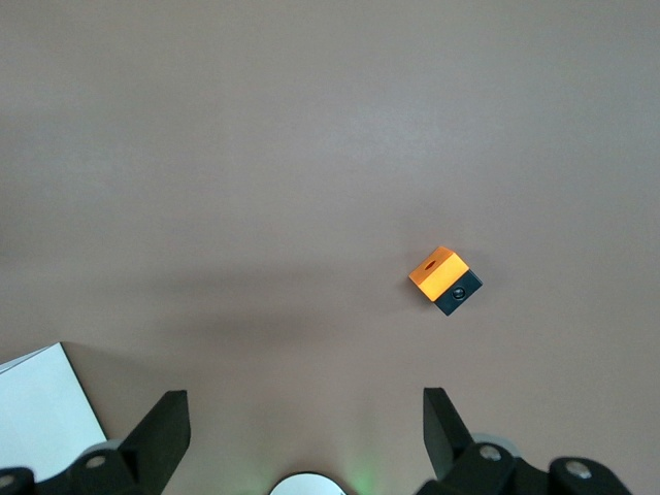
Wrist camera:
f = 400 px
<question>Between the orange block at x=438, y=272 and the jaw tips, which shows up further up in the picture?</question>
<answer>In the picture, the orange block at x=438, y=272 appears further up.</answer>
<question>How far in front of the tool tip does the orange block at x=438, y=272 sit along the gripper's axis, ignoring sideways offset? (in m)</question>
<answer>About 0.409 m.</answer>
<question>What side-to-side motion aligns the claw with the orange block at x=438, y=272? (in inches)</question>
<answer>From here, 6.6 in right.</answer>
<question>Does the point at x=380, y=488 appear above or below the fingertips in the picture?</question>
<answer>In the picture, the point at x=380, y=488 is below the fingertips.</answer>
